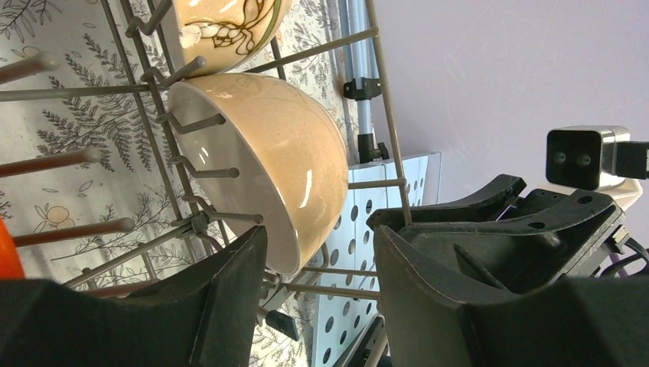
The side offset from the fingertips to the speckled beige bowl at (278,139) works out to 18 mm left.
